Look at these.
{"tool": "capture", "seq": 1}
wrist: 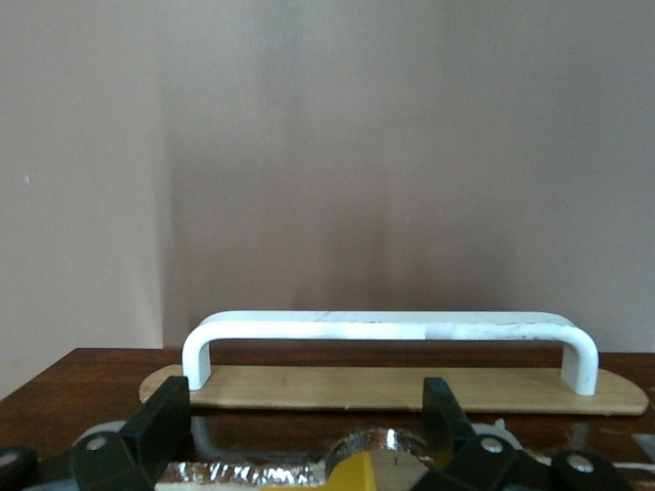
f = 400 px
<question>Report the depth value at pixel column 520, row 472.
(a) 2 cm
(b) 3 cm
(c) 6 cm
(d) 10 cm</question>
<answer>(d) 10 cm</answer>
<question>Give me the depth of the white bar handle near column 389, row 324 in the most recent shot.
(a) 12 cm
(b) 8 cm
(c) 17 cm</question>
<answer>(c) 17 cm</answer>
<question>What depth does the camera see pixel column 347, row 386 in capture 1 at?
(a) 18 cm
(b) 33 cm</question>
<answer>(a) 18 cm</answer>
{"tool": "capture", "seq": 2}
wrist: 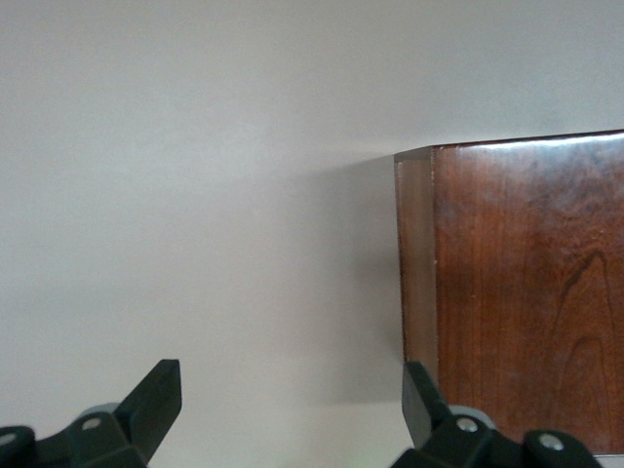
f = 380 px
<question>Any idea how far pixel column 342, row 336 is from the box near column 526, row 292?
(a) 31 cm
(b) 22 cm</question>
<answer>(a) 31 cm</answer>
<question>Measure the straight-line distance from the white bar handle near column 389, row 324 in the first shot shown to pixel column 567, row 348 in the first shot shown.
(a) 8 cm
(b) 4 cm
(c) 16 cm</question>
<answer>(a) 8 cm</answer>
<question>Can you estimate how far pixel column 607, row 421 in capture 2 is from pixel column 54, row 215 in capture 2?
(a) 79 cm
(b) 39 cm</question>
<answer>(a) 79 cm</answer>
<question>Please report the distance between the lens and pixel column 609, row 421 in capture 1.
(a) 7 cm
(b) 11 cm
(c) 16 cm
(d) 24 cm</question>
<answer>(c) 16 cm</answer>
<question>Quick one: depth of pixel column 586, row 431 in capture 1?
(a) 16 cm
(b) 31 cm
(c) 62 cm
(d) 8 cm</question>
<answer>(a) 16 cm</answer>
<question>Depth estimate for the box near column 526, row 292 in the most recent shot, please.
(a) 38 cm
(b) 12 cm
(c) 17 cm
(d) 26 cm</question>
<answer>(a) 38 cm</answer>
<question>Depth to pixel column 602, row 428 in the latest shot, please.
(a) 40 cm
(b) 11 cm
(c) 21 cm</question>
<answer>(a) 40 cm</answer>
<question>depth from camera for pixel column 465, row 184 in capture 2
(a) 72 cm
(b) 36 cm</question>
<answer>(b) 36 cm</answer>
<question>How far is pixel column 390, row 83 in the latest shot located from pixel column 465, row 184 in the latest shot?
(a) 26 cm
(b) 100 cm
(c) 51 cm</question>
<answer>(a) 26 cm</answer>
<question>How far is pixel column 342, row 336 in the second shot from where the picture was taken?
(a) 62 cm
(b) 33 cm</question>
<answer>(a) 62 cm</answer>
